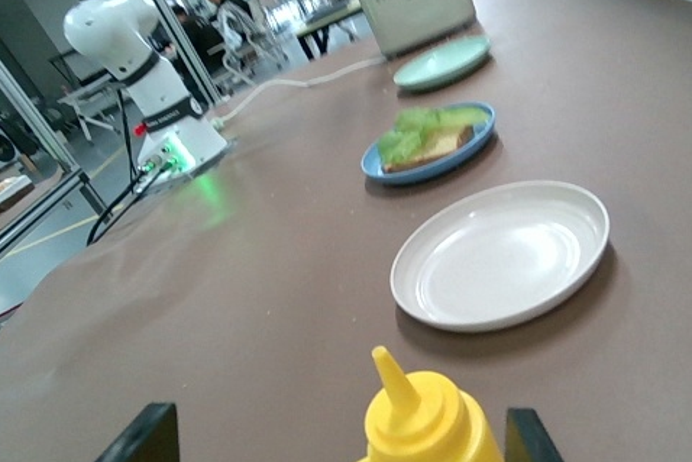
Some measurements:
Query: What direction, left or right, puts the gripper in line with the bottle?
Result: right
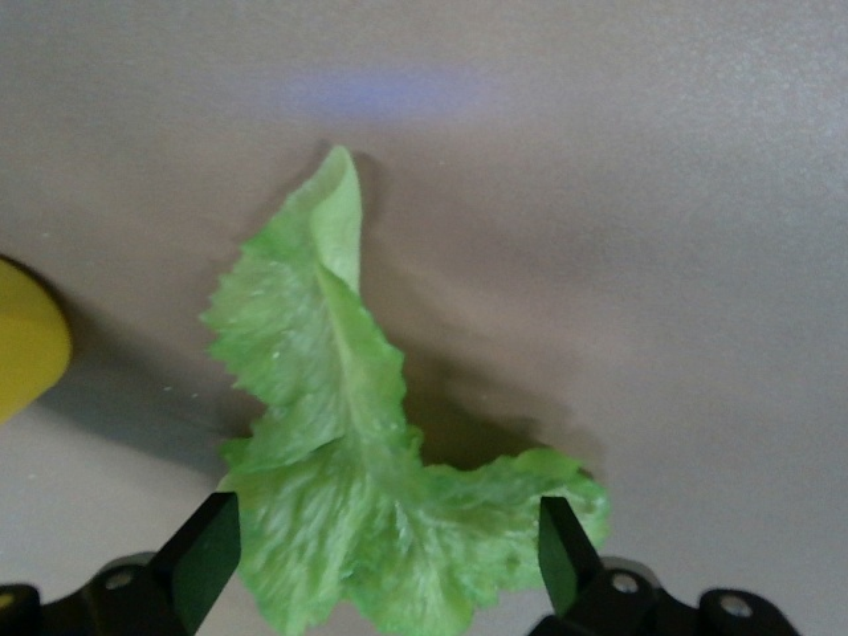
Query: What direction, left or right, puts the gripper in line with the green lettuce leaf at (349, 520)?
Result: left
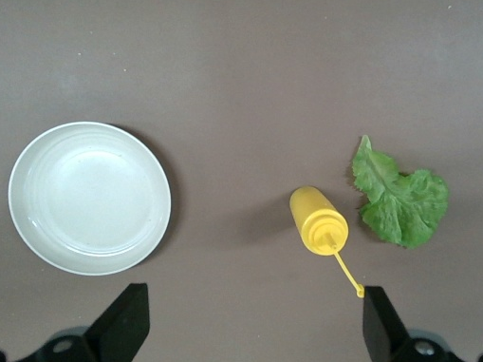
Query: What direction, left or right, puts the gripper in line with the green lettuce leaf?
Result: right
